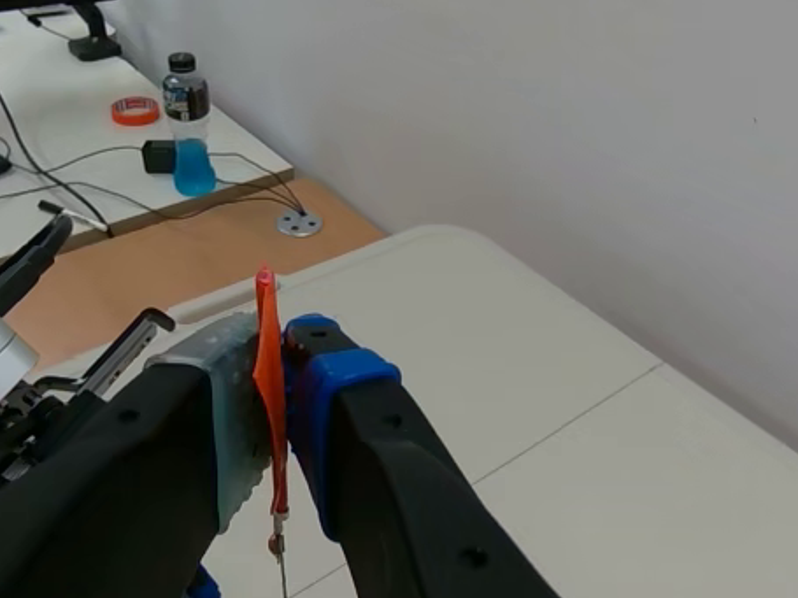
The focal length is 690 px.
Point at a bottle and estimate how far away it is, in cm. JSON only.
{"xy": [183, 88], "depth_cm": 100.8}
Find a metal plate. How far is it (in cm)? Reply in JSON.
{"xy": [299, 225], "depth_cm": 108.7}
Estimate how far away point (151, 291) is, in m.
0.952
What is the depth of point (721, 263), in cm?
64.2
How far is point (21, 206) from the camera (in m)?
1.077
